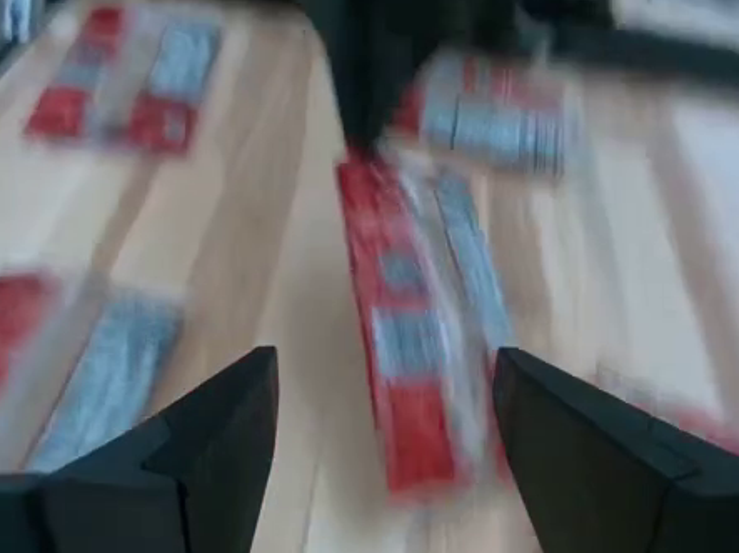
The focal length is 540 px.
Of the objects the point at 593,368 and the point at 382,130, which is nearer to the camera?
the point at 382,130

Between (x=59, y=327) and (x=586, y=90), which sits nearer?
(x=59, y=327)

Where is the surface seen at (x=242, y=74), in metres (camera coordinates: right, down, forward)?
(-0.101, -0.161, 0.421)

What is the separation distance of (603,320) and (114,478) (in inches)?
12.87

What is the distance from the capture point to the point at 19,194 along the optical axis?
313mm

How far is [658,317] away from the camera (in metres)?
0.344

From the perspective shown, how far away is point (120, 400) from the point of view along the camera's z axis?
0.239m

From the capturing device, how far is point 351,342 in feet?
0.968

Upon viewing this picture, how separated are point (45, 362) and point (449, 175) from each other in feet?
0.919

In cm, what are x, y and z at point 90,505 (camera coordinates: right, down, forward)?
(-2.2, 1.8, 4.0)

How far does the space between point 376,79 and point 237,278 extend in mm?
138

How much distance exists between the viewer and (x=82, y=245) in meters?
0.300

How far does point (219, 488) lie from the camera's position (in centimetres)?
6.8

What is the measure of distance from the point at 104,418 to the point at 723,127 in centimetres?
54.1

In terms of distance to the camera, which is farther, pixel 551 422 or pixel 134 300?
pixel 134 300

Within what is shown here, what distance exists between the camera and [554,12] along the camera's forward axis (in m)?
0.529

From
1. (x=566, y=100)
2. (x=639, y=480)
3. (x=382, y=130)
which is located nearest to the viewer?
(x=639, y=480)

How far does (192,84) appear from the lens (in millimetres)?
392

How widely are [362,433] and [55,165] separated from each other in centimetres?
25.5

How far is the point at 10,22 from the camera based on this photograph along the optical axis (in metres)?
0.399

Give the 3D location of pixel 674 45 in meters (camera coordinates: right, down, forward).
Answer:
(0.294, -0.223, 0.533)

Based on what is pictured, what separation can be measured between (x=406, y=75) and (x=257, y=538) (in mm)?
209

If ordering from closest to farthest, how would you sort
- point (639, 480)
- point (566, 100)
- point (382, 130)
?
point (639, 480)
point (382, 130)
point (566, 100)
